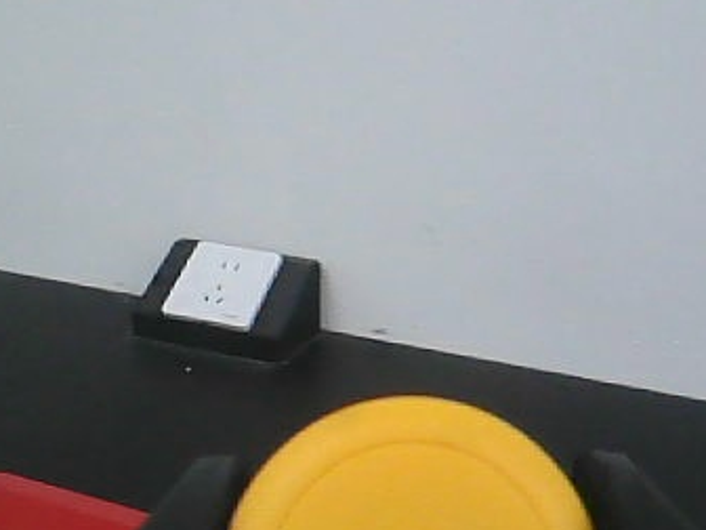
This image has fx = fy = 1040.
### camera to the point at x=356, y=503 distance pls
I'd estimate 0.103 metres.

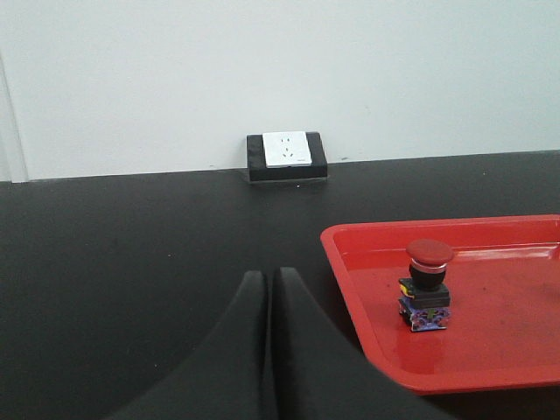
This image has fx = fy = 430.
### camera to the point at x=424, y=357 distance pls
I'd estimate 0.359 metres.

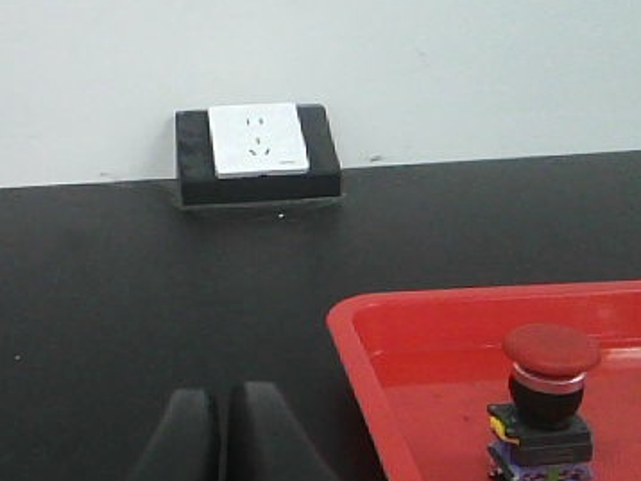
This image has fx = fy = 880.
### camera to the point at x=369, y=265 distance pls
I'd estimate 0.670 metres.

